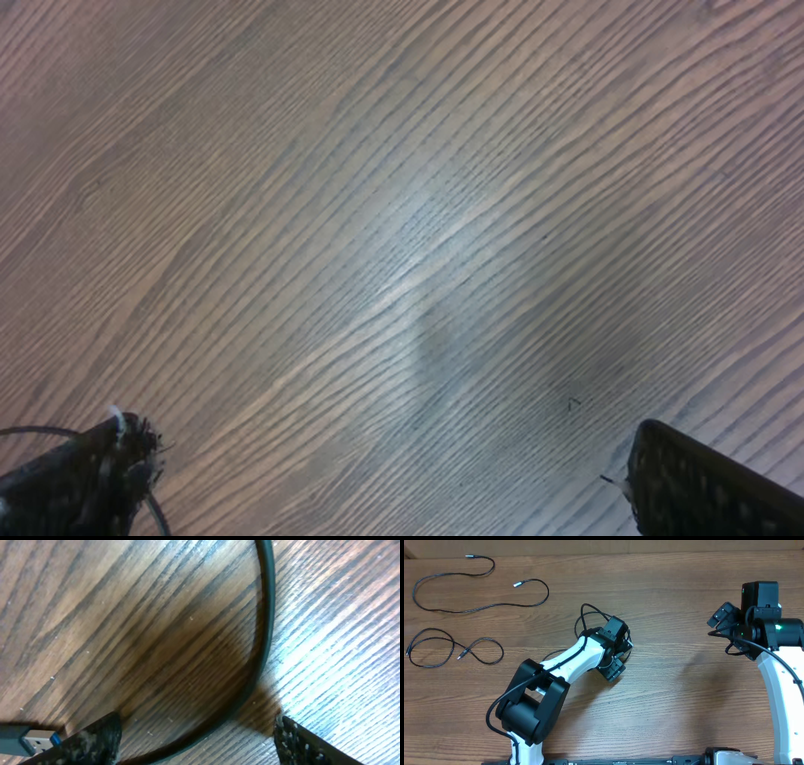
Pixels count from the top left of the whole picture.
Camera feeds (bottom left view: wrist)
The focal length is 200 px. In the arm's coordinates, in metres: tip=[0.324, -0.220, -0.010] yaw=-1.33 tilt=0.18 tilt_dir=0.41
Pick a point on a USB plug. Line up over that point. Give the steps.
USB plug: at (25, 741)
Going straight down, the gripper lands at: (198, 723)
Offset right in the picture: about -0.081 m
Offset up in the picture: about -0.008 m
Picture right, in the arm's axes = (cos(yaw), sin(yaw)) = (cos(-1.33), sin(-1.33)) = (0.238, -0.971)
Picture up, in the arm's axes = (-sin(yaw), cos(yaw)) = (0.971, 0.238)
Move = offset right * picture right + offset up * picture up = -0.081 * (0.238, -0.971) + (-0.008) * (0.971, 0.238) = (-0.027, 0.077) m
Goal = tip + move = (0.324, -0.220) + (-0.027, 0.077) = (0.297, -0.143) m
Length of the move = sqrt((-0.027)^2 + 0.077^2) = 0.082 m
Lined up before the move (within 0.02 m)? 0.082 >= 0.02, so no
